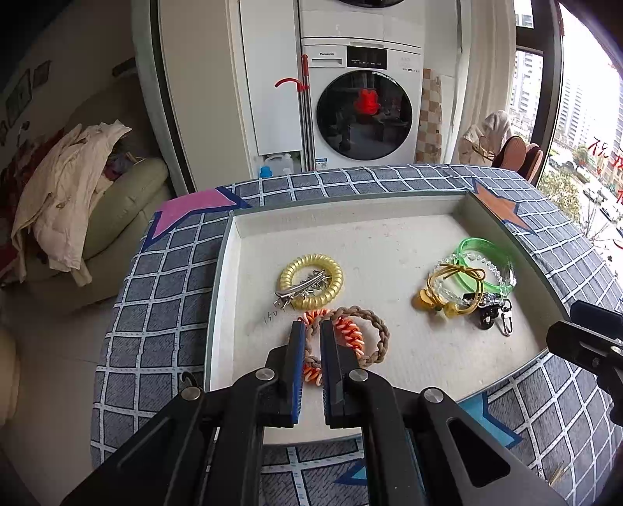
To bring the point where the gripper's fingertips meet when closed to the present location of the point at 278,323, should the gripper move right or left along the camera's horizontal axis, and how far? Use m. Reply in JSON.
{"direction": "left", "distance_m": 0.027}

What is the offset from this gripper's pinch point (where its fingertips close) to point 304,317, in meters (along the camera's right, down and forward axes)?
(-0.007, 0.003, 0.042)

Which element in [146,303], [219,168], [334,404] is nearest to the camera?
[334,404]

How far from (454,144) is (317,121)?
0.91 meters

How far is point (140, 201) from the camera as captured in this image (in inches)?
23.99

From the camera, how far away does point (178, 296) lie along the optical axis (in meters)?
0.21

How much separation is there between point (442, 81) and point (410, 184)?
1.26 metres

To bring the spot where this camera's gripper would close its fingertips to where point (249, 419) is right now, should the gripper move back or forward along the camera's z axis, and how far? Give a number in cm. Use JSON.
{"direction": "back", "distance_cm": 7.4}

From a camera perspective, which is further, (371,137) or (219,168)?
(371,137)

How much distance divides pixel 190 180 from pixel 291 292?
0.94 m

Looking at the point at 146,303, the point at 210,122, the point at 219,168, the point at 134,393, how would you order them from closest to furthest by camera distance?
the point at 134,393, the point at 146,303, the point at 210,122, the point at 219,168

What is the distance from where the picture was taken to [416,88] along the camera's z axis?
0.88 m

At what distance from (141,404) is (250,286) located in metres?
0.15

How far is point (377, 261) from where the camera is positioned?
0.716 ft

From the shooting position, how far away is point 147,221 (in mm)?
669

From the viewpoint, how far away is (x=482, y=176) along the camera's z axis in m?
0.36

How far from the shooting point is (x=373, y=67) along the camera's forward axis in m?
0.80

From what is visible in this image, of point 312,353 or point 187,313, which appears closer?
point 312,353

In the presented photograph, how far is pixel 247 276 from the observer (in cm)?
21.8

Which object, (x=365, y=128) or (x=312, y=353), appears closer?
(x=312, y=353)

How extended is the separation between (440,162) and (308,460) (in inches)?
60.82

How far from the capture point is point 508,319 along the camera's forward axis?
0.16 meters

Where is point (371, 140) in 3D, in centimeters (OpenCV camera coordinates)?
(29.1, -64.2, 108.2)

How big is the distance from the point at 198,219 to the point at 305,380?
0.26 m

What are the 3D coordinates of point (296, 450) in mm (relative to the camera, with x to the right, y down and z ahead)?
(-11, 114, 117)

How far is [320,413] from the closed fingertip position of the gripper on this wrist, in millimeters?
59

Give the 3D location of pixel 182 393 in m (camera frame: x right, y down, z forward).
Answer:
(-0.045, 0.043, 0.064)
